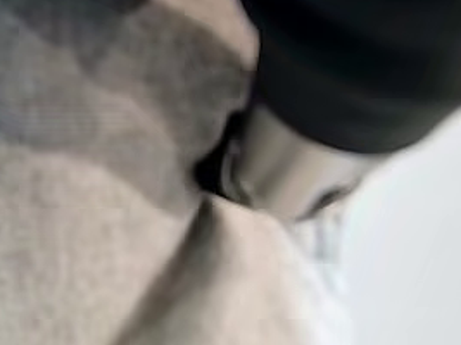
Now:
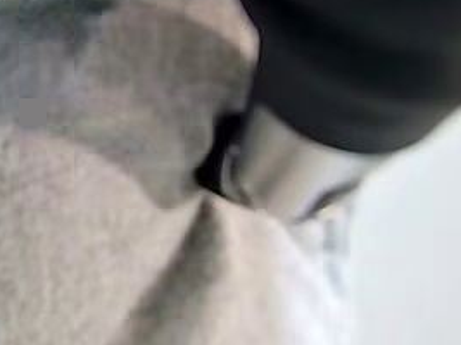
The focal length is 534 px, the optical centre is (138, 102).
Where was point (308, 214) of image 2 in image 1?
on the gripper
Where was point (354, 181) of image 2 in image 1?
on the gripper
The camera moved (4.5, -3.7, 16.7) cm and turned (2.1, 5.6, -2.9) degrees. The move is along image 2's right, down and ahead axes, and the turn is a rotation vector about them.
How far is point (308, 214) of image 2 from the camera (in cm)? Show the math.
Match in image 1: it moves with the camera, so can't triangulate
Estimated depth ≈ 8.9 cm
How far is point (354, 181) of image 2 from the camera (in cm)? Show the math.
Match in image 1: it moves with the camera, so can't triangulate
Estimated depth ≈ 8.1 cm
